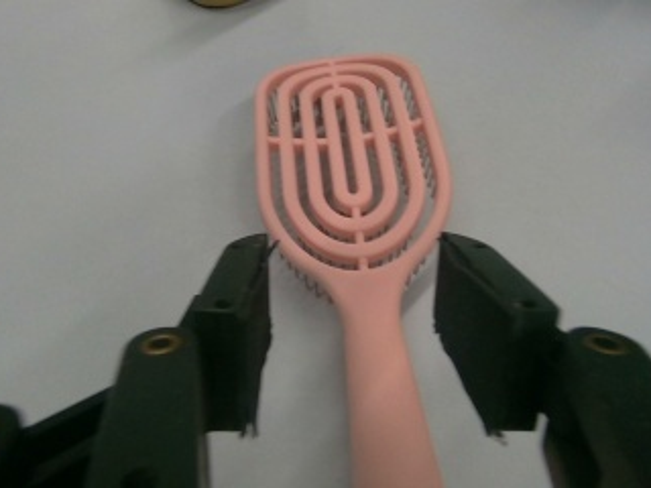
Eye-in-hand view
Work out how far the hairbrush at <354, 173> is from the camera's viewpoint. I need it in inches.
6.7 inches
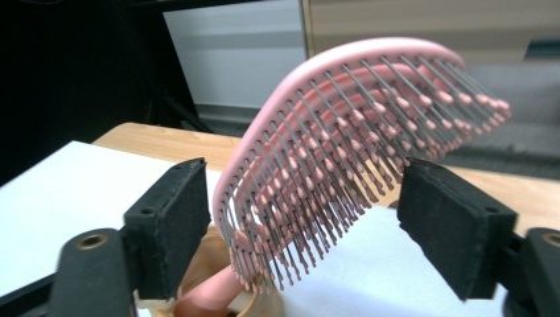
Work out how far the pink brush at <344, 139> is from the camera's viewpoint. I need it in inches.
3.1 inches
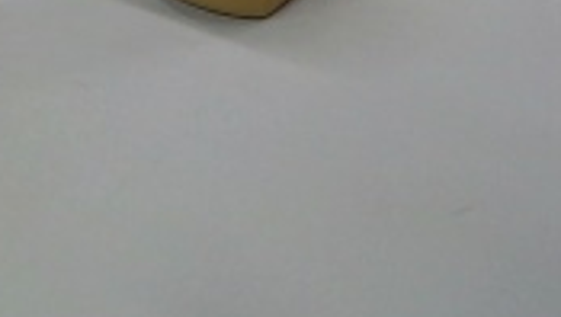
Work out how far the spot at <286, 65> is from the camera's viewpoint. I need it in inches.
10.9 inches
